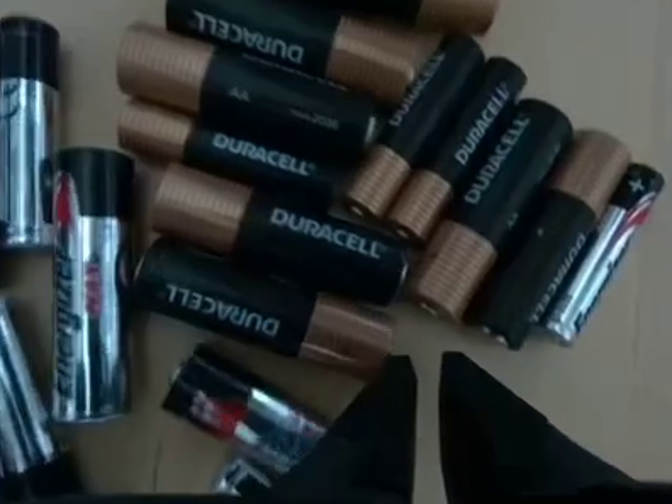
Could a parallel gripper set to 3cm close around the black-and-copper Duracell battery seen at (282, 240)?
yes
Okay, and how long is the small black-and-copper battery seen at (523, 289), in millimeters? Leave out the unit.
49
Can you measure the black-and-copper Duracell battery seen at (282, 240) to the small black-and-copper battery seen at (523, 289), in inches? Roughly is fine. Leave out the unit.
2
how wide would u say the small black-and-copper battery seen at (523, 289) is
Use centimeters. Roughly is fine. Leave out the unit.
1
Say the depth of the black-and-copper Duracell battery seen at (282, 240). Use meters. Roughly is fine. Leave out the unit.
0.11
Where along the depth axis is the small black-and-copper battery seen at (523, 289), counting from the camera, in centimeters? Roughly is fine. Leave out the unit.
11
